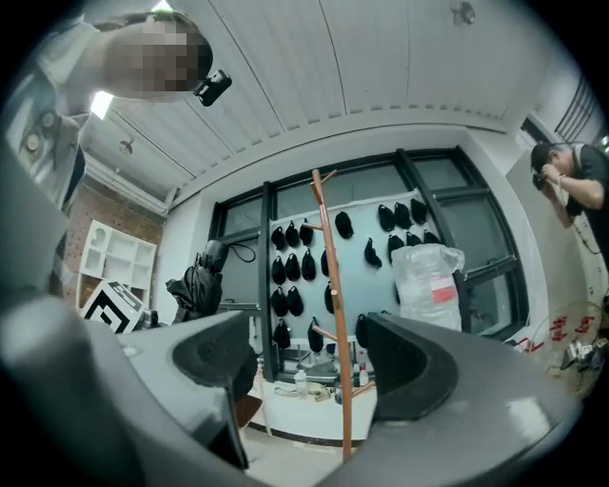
Input: is the pole near (340,316) further away than 0.6 m from cam
Answer yes or no.
Output: no
Input: How far back from the lens is the point at (201,188) in m?
Output: approx. 1.76 m
Input: Find the depth of the point at (186,262). (Unit: m)
Output: approx. 1.42 m
Input: Estimate the real-world distance between the point at (201,188) and the pole near (340,316). (Unit: m)
Output: approx. 2.35 m
Input: Work out which of the point at (417,257) and the point at (258,180) is closer to the camera.
Output: the point at (417,257)
